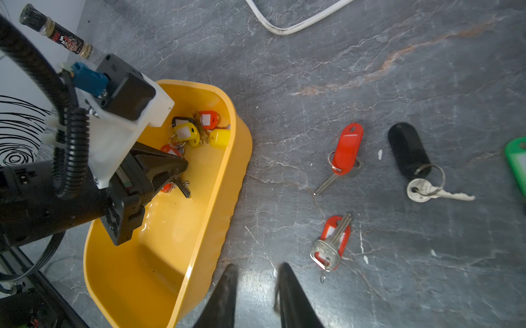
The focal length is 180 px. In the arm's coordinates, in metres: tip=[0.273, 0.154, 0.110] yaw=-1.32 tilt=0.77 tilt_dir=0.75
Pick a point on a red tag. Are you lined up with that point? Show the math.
Red tag: at (351, 134)
Spot straight below the gripper: (300, 235)
Error right in the image ≈ 0.053 m
Error up in the image ≈ 0.091 m
Image right, in the arm's axes = (cos(yaw), sin(yaw)) = (cos(-1.32), sin(-1.32)) = (0.248, -0.969)
Image up, in the arm's axes = (-sin(yaw), cos(yaw)) = (0.969, 0.248)
Move = error right × image right + error up × image up = 0.053 × (0.248, -0.969) + 0.091 × (0.969, 0.248) = (0.101, -0.029) m
Goal = tip + move = (0.273, 0.154) + (0.101, -0.029) = (0.374, 0.125) m
Length of the move = √(0.101² + (-0.029)²) = 0.105 m
Lined up (within 0.02 m)? 0.105 ≥ 0.02, so no
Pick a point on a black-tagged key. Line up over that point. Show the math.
Black-tagged key: at (409, 153)
Spot straight below the gripper: (300, 235)
Error right in the image ≈ 0.098 m
Error up in the image ≈ 0.071 m
Image right, in the arm's axes = (cos(yaw), sin(yaw)) = (cos(-1.32), sin(-1.32)) = (0.248, -0.969)
Image up, in the arm's axes = (-sin(yaw), cos(yaw)) = (0.969, 0.248)
Move = error right × image right + error up × image up = 0.098 × (0.248, -0.969) + 0.071 × (0.969, 0.248) = (0.093, -0.077) m
Goal = tip + move = (0.273, 0.154) + (0.093, -0.077) = (0.366, 0.077) m
Length of the move = √(0.093² + (-0.077)²) = 0.121 m
Lined up already (within 0.02 m)? 0.121 ≥ 0.02, so no
